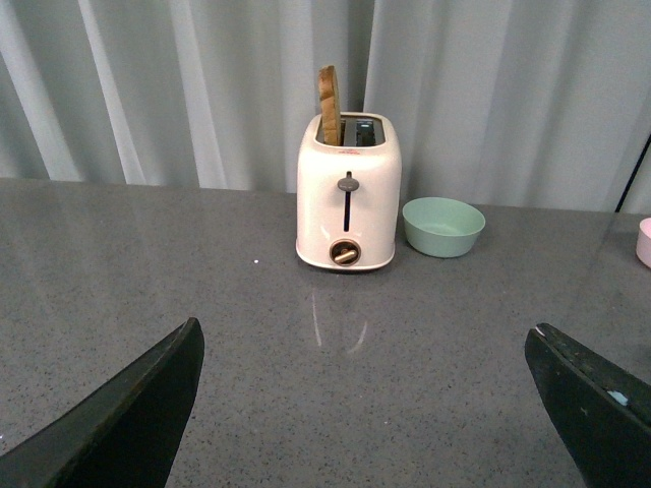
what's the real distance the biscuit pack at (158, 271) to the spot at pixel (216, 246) Not found.
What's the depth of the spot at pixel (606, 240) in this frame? About 644 millimeters.
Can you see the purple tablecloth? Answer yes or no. No.
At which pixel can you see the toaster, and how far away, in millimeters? (349, 192), 466 millimeters
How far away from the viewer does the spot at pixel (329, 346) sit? About 434 millimeters.
